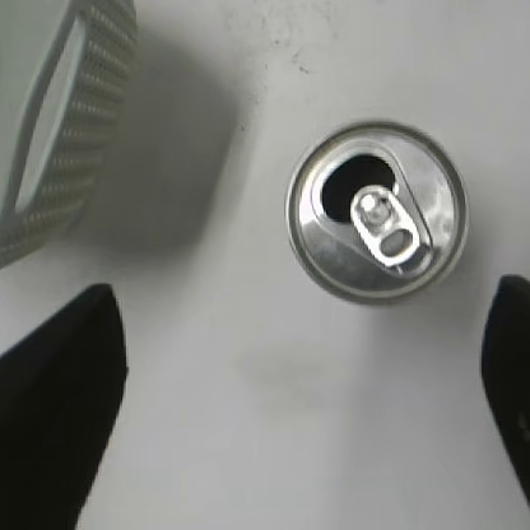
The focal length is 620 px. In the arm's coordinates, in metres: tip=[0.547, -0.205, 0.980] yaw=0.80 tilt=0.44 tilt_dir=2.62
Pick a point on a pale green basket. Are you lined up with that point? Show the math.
Pale green basket: pixel (19, 19)
Where the gripper would land: (323, 297)
Gap right in the image ≈ -0.152 m
Gap up in the image ≈ 0.112 m
Image right, in the arm's axes = (cos(yaw), sin(yaw)) = (cos(0.80), sin(0.80)) = (0.697, 0.717)
Image up, in the arm's axes = (-sin(yaw), cos(yaw)) = (-0.717, 0.697)
Move = gap right × image right + gap up × image up = -0.152 × (0.697, 0.717) + 0.112 × (-0.717, 0.697) = (-0.186, -0.031) m
New position = tip + move = (0.547, -0.205) + (-0.186, -0.031) = (0.361, -0.236) m
Distance to move = √((-0.186)² + (-0.031)²) = 0.189 m
Lined up (within 0.02 m)? 0.189 ≥ 0.02, so no
